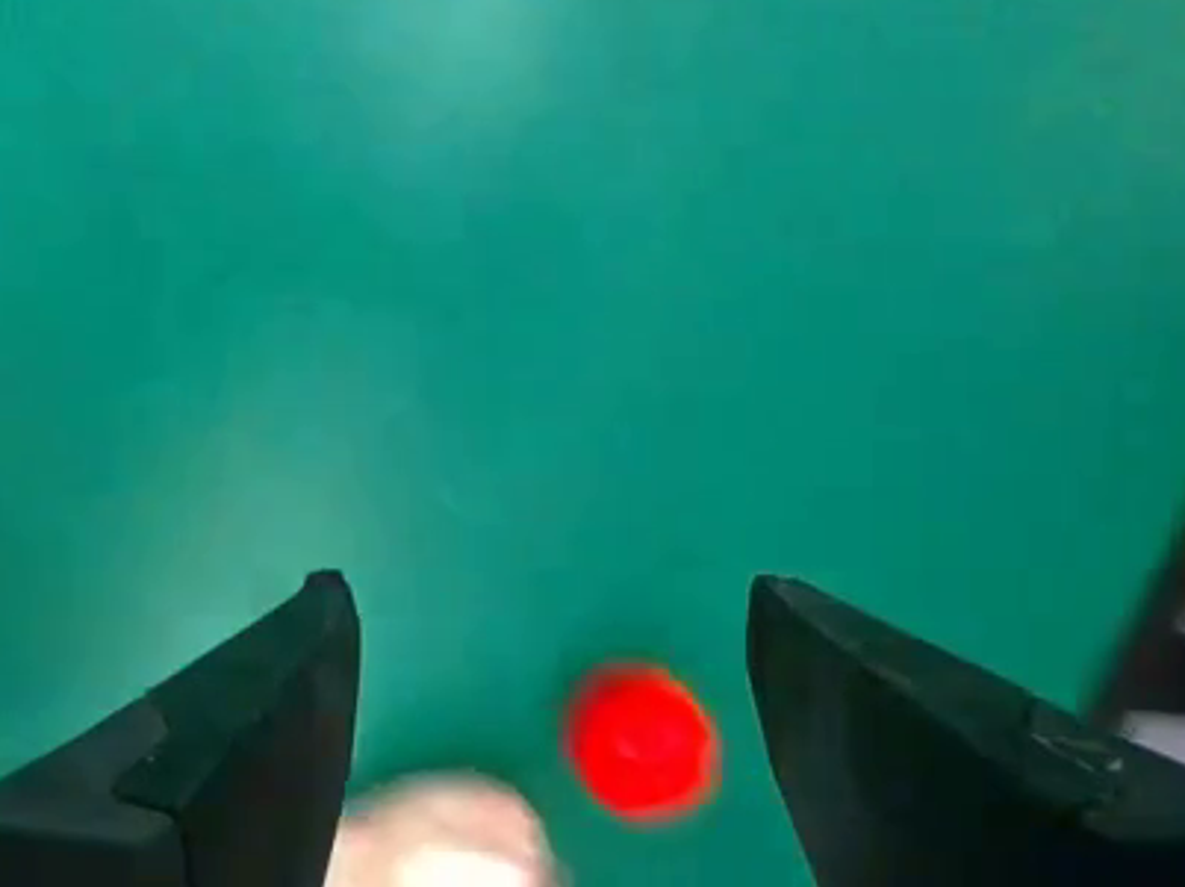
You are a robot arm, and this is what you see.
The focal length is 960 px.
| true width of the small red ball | 3.4 cm |
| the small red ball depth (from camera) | 20.9 cm |
